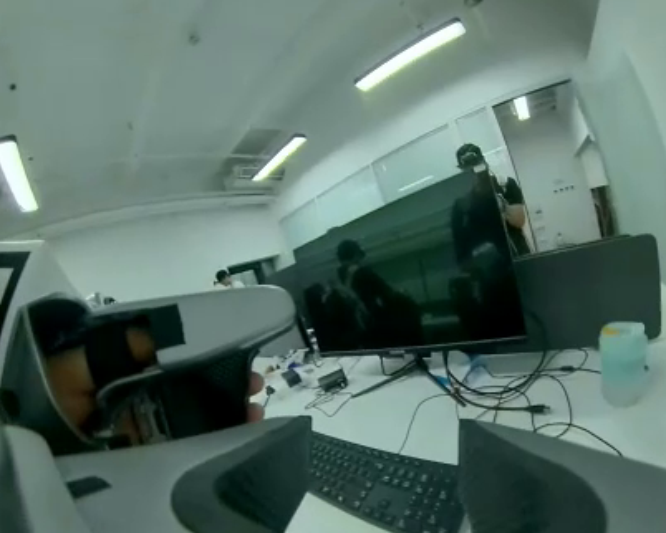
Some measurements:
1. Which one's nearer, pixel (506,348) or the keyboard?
The keyboard is nearer the lens.
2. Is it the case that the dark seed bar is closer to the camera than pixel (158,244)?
I can't spot any dark seed bar.
